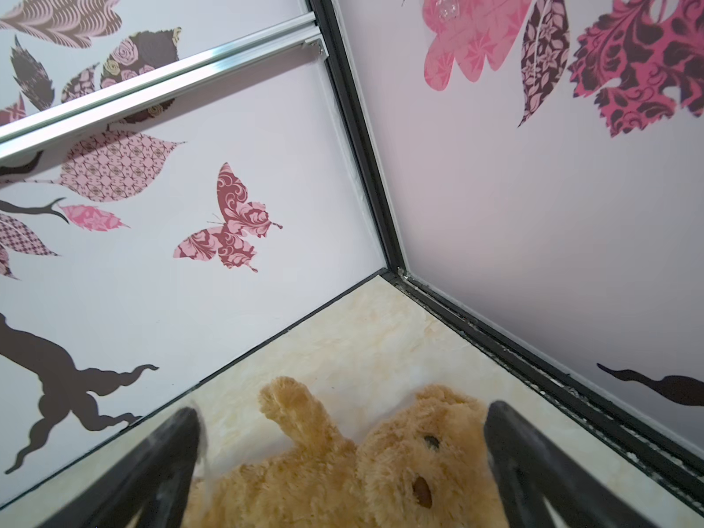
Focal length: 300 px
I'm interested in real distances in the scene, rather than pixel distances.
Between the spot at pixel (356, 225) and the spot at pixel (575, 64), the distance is 43.5 centimetres.
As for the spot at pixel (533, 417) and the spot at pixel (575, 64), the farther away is the spot at pixel (533, 417).
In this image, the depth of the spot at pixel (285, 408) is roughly 26.9 centimetres.
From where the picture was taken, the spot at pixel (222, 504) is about 24.6 centimetres away.
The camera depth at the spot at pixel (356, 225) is 61.8 centimetres.
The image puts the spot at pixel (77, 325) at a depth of 46.5 centimetres.
